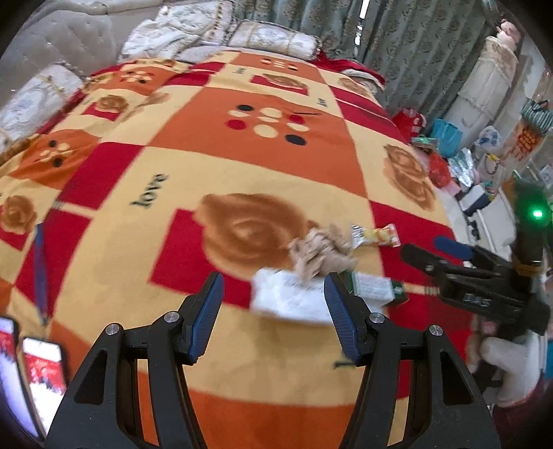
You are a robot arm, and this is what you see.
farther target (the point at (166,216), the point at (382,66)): the point at (382,66)
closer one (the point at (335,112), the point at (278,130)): the point at (278,130)
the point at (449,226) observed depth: 32 cm
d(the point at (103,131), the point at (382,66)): 214 cm
